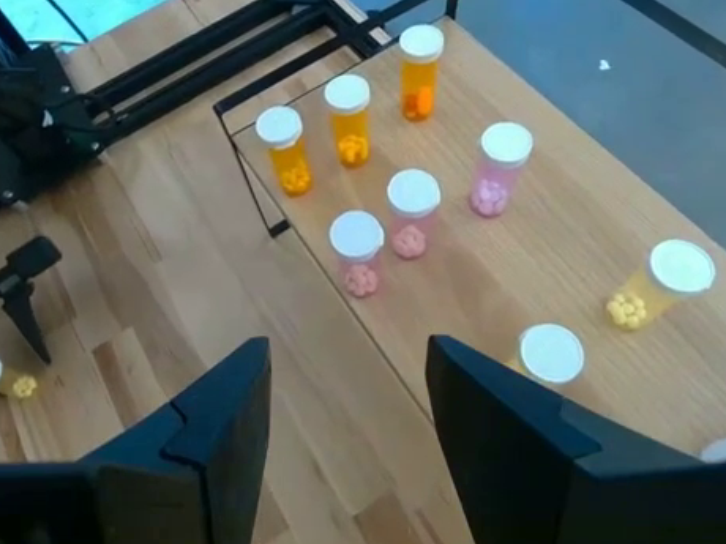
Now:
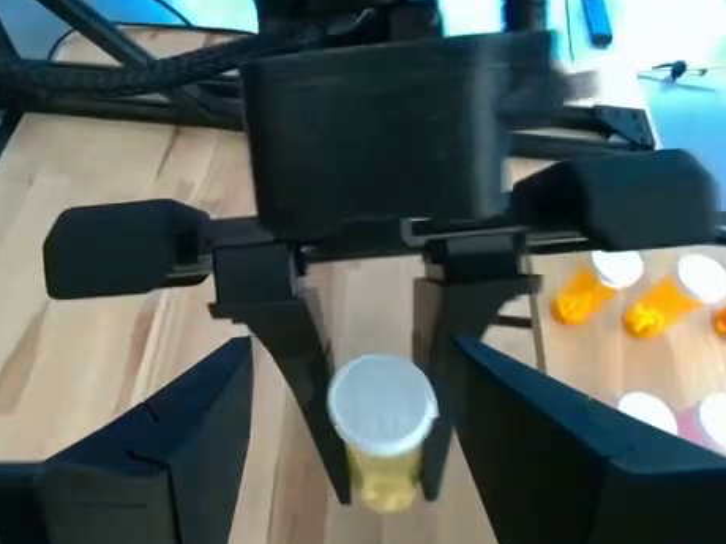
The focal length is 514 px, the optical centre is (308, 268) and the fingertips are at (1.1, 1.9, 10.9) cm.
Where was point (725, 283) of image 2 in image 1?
[365, 85]
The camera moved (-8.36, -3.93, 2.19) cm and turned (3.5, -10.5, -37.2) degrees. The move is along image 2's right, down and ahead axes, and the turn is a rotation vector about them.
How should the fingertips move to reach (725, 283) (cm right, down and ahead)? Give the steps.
Same point in image 1: (365, 85)
Lens distortion: small
Without the rotation = (365, 85) rotated by (-3.5, 10.5, 37.2) degrees = (550, 213)
Shift in x = 550 - 725 = -175 px
Pixels from centre = 550 - 308 = 242 px
Depth = (focal length × move right - pixels from centre × move ahead) / shift = (514 × (-8.36) - 242 × 2.19) / (-175) = (-4297.04 - 529.98) / (-175) = -4827.02 / (-175) = 27.6 cm
Right of the camera ≈ 22.7 cm
Down from the camera ≈ 0.8 cm
From the fingertips = (right, down, depth) - fingertips = (22.7, 0.8, 27.6) - (1.1, 1.9, 10.9) = (21.6, -1.1, 16.7) cm
Is that point where the fingertips would close? no
